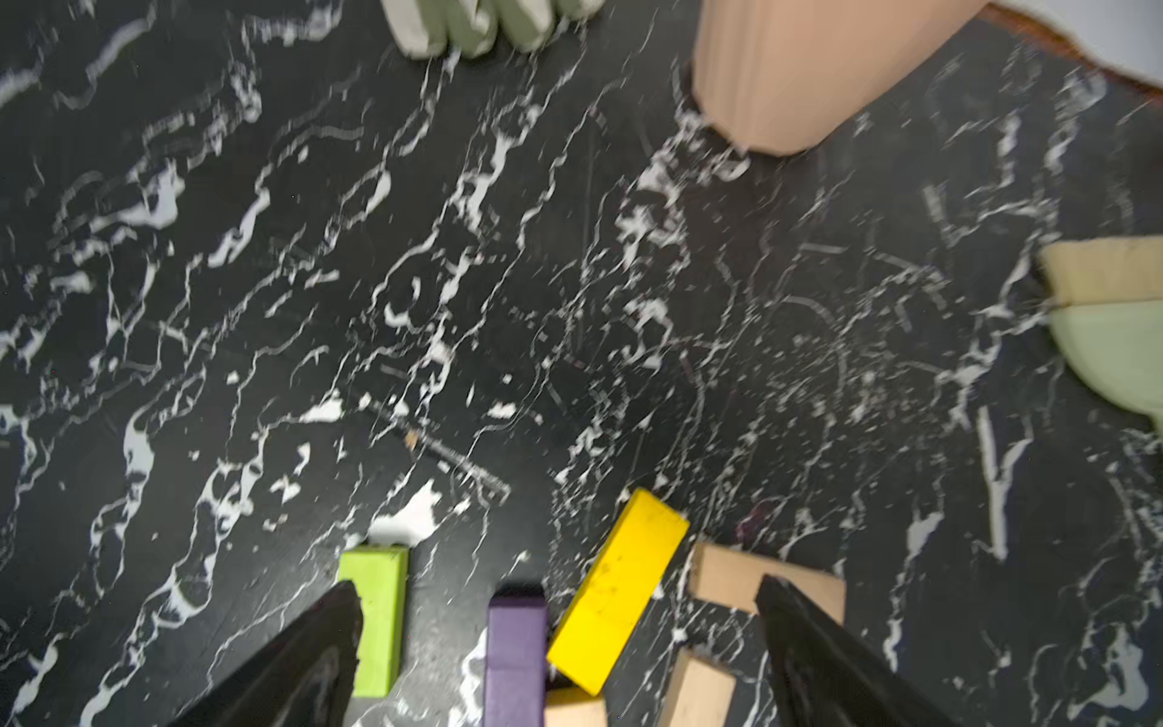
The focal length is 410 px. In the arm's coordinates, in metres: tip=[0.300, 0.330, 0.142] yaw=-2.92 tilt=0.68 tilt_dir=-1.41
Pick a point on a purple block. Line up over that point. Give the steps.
Purple block: at (518, 614)
Going straight down, the gripper lands at: (555, 521)
Error right in the image: about -0.018 m
Error up in the image: about -0.040 m
Image right, in the arm's axes = (cos(yaw), sin(yaw)) = (cos(-2.92), sin(-2.92)) = (-0.976, -0.220)
Image up, in the arm's axes = (-sin(yaw), cos(yaw)) = (0.220, -0.976)
Move = error right * image right + error up * image up = -0.018 * (-0.976, -0.220) + (-0.040) * (0.220, -0.976) = (0.009, 0.043) m
New position = tip + move = (0.300, 0.330) + (0.009, 0.043) = (0.309, 0.373) m
Distance to move = sqrt(0.009^2 + 0.043^2) = 0.044 m
Lined up already (within 0.02 m)? 0.044 >= 0.02, so no
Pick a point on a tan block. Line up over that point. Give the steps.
Tan block: at (728, 574)
Going straight down, the gripper lands at: (555, 521)
Error right in the image: about 0.089 m
Error up in the image: about -0.022 m
Image right, in the arm's axes = (cos(yaw), sin(yaw)) = (cos(-2.92), sin(-2.92)) = (-0.976, -0.220)
Image up, in the arm's axes = (-sin(yaw), cos(yaw)) = (0.220, -0.976)
Move = error right * image right + error up * image up = 0.089 * (-0.976, -0.220) + (-0.022) * (0.220, -0.976) = (-0.092, 0.002) m
New position = tip + move = (0.300, 0.330) + (-0.092, 0.002) = (0.208, 0.332) m
Distance to move = sqrt((-0.092)^2 + 0.002^2) = 0.092 m
Lined up already (within 0.02 m)? 0.092 >= 0.02, so no
